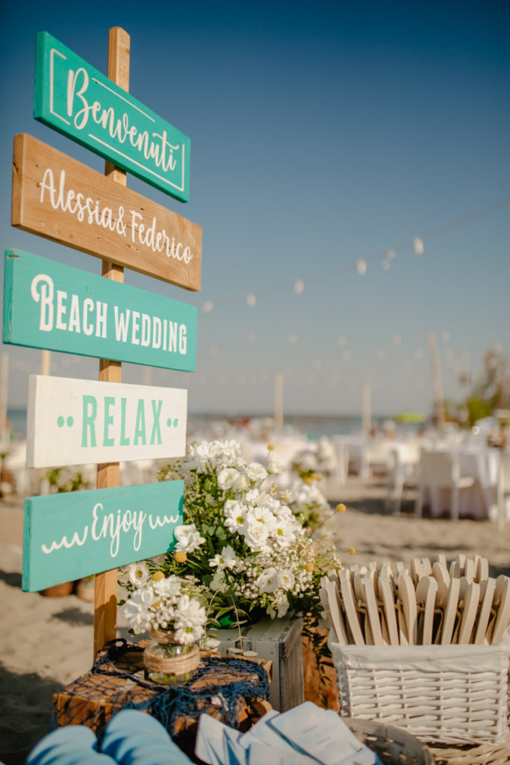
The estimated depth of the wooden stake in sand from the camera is 1.47 metres.
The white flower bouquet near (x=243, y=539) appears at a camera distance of 1.56 metres.
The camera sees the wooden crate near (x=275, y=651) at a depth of 1.41 metres.
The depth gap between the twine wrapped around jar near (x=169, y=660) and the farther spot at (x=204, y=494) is 0.38 metres.
